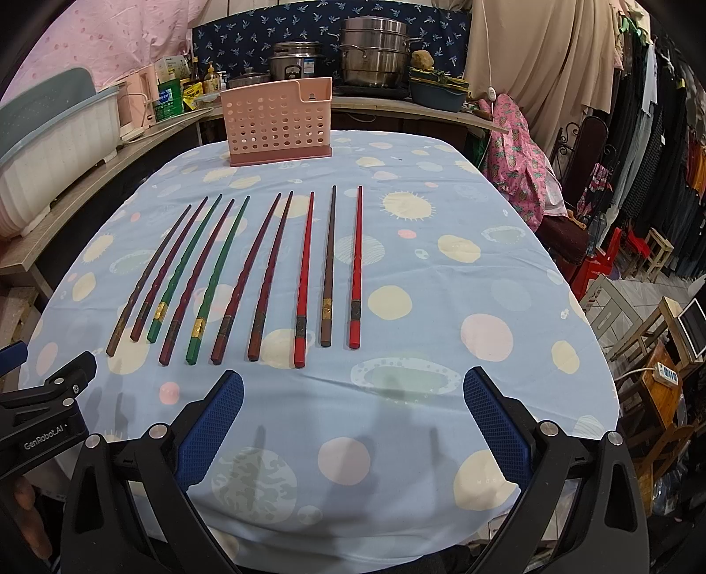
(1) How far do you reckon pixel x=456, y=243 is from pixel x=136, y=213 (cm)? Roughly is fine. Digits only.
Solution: 47
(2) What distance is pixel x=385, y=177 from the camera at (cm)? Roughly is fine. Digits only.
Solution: 37
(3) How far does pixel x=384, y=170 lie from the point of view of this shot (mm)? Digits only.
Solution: 392
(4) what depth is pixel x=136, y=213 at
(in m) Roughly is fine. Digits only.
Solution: 0.32
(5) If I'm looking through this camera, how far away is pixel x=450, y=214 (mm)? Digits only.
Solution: 313
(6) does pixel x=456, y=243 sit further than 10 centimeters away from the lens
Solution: yes
